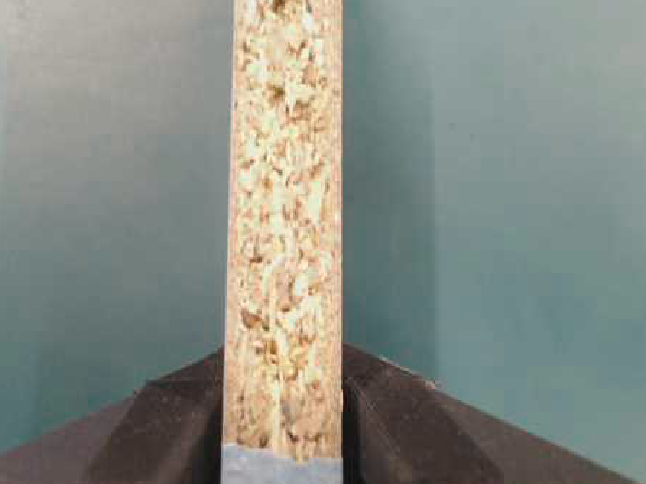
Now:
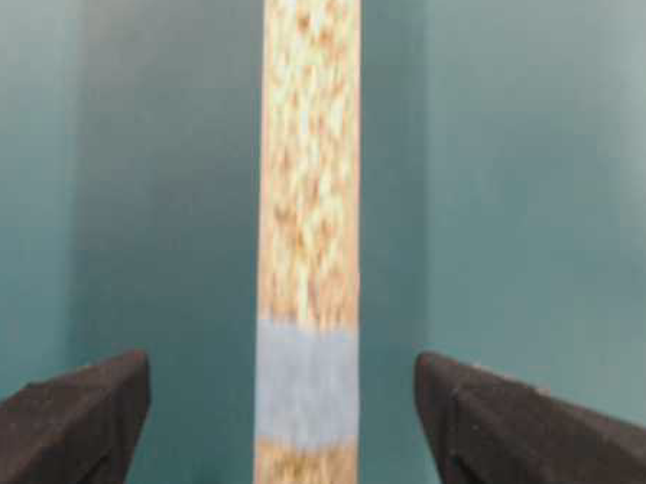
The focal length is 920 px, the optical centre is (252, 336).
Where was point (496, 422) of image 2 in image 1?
on the gripper
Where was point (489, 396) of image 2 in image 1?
on the gripper
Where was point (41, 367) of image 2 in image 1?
out of view
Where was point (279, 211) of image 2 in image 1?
moved
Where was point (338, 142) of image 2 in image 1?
moved
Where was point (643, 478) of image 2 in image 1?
on the gripper
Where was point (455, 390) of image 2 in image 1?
on the gripper
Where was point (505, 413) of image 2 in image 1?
on the gripper
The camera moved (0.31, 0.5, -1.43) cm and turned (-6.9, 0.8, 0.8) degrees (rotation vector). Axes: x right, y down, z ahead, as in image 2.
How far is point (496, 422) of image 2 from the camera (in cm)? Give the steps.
In image 1: it moves with the camera, so can't triangulate
Depth ≈ 11.5 cm
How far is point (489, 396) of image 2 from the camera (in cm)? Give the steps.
In image 1: it moves with the camera, so can't triangulate
Depth ≈ 12.6 cm
